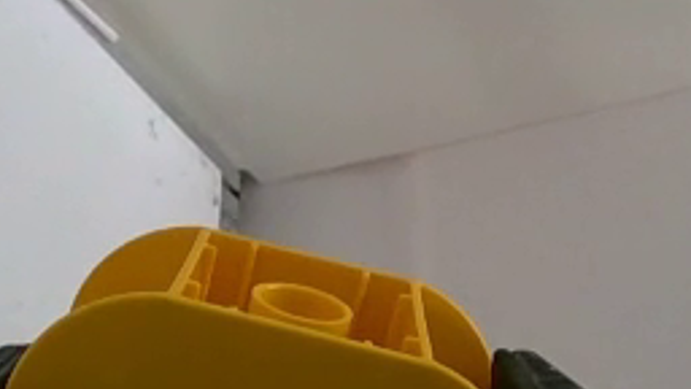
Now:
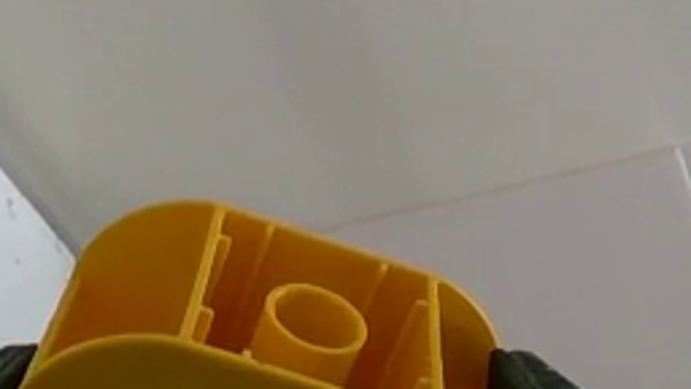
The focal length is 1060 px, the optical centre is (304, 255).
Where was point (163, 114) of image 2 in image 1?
[303, 26]
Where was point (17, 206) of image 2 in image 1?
[159, 125]
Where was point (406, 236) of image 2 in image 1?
[564, 144]
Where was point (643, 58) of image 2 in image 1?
out of view
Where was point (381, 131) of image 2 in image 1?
[536, 35]
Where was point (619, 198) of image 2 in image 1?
out of view
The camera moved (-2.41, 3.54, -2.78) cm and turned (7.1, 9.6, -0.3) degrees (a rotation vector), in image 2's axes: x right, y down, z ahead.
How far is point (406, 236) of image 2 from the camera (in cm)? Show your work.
Same point in image 1: (564, 144)
Lens distortion: small
Corrected for the turn = (564, 144) rotated by (-7.1, -9.6, 0.3) degrees = (381, 278)
Parallax in y = 278 - 236 = 42 px
Pixels from centre = 278 - 255 = 23 px
Depth = (focal length · move down - pixels from centre · move ahead) / parallax = (1060 · 3.54 - 23 · (-2.78)) / 42 = (3752.4 - (-63.94)) / 42 = 3816.34 / 42 = 90.9 cm
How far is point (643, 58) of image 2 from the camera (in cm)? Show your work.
Same point in image 1: out of view, so can't triangulate
Depth by eye ≈ 80.8 cm
